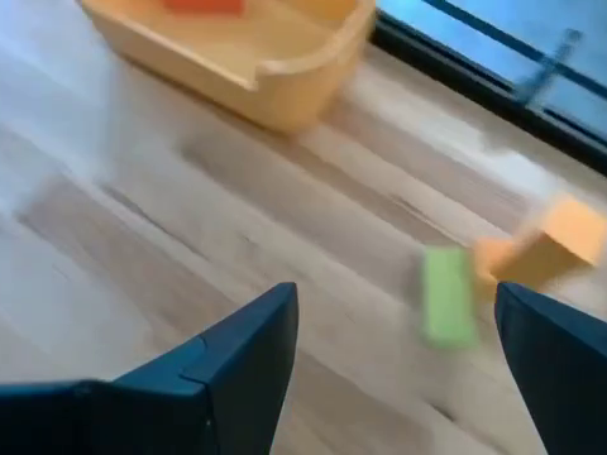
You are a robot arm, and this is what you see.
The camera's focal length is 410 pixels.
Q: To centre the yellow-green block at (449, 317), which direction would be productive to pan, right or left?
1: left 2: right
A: 2
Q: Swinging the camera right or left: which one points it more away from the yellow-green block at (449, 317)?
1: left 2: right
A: 1
